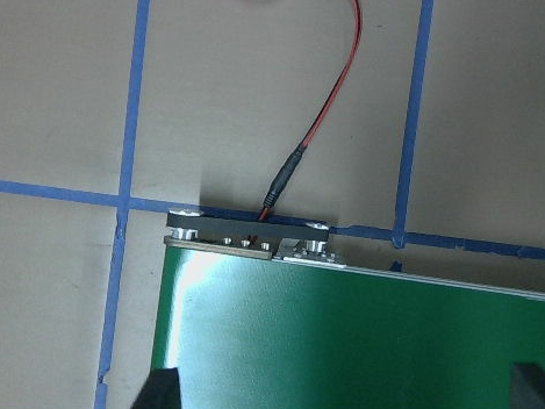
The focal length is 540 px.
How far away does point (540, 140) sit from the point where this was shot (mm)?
446
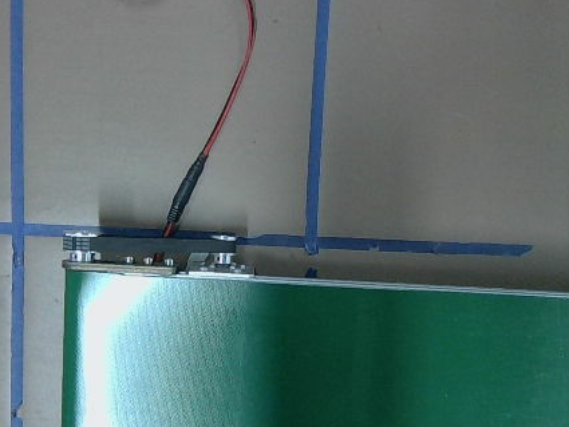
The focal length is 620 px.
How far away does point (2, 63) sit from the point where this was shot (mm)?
494
